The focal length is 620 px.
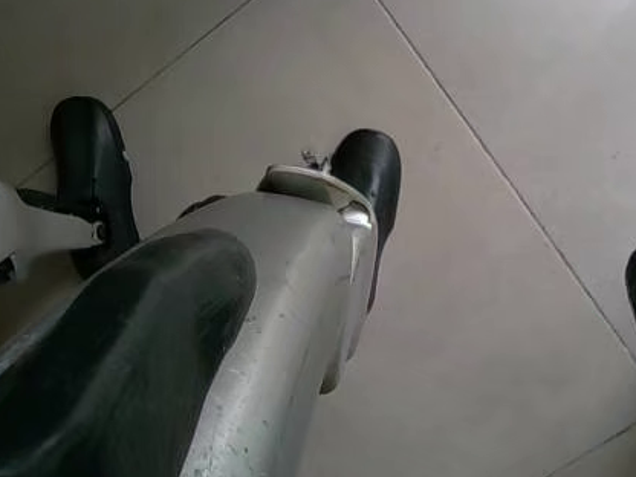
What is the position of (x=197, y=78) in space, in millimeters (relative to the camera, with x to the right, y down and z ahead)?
(-121, -163, 635)

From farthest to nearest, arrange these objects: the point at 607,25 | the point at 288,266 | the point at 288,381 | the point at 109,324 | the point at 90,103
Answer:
the point at 90,103 > the point at 607,25 > the point at 288,266 > the point at 288,381 > the point at 109,324

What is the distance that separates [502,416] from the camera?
0.654 m

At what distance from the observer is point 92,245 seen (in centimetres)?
62.7

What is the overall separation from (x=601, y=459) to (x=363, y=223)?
50.4 centimetres

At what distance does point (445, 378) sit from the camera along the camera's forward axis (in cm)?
65.4

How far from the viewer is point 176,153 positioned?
25.83 inches

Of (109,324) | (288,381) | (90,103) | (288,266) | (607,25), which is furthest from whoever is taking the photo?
(90,103)

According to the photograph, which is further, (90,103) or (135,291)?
(90,103)

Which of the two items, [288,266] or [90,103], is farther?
[90,103]

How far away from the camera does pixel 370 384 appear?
66.9 cm

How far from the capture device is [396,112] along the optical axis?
609 millimetres

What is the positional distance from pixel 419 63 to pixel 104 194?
337 mm

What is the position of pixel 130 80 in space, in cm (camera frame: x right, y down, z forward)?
(-19.1, -16.3, 64.8)

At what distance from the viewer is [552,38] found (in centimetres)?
56.9

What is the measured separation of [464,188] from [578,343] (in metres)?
0.201

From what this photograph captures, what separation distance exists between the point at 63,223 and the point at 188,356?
20.59 inches

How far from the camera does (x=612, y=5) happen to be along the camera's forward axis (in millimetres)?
553

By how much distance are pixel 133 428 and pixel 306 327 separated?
10.0 centimetres

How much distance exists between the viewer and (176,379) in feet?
0.258

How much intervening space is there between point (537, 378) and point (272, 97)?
0.401 m

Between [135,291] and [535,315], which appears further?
[535,315]

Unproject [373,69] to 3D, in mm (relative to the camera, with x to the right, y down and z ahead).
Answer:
(56, -168, 604)
